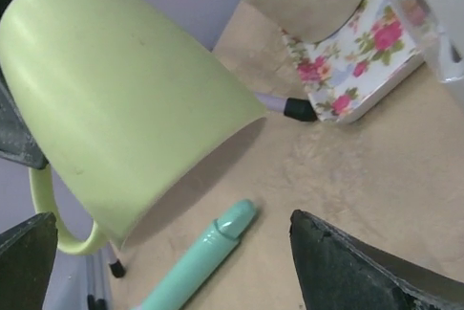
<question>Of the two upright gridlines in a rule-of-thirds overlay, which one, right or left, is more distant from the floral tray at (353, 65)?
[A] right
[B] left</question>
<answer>[B]</answer>
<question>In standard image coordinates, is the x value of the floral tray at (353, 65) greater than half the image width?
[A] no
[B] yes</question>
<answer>[B]</answer>
